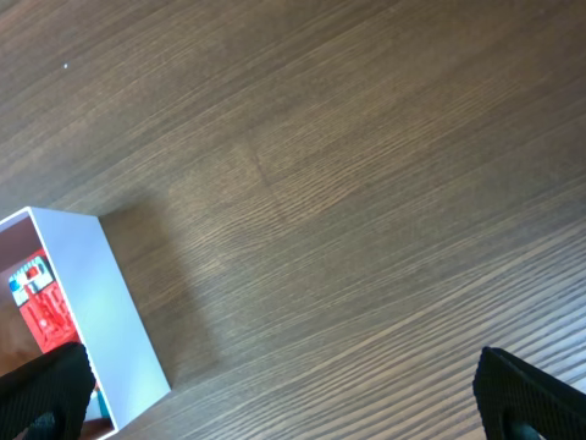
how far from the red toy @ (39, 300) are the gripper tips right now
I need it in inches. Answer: 12.5 inches.
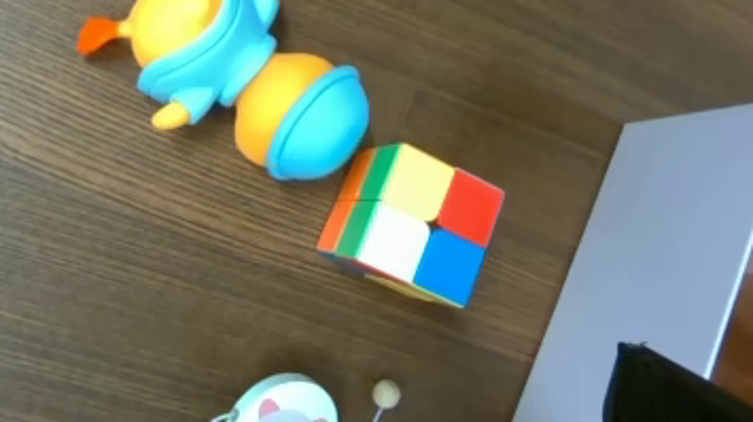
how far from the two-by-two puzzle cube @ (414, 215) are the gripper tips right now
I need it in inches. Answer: 7.0 inches.
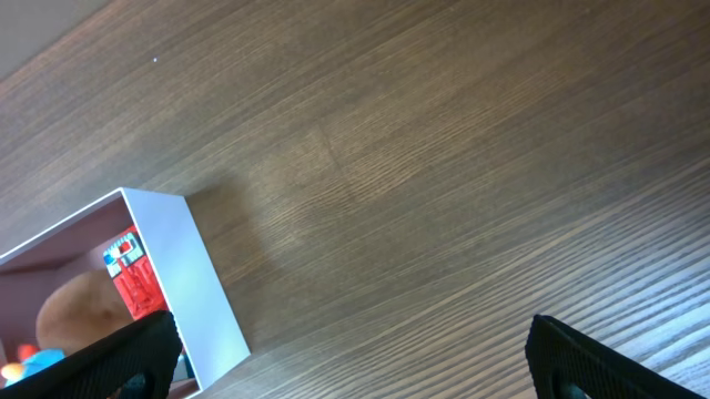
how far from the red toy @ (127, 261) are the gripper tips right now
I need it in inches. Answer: 12.6 inches.
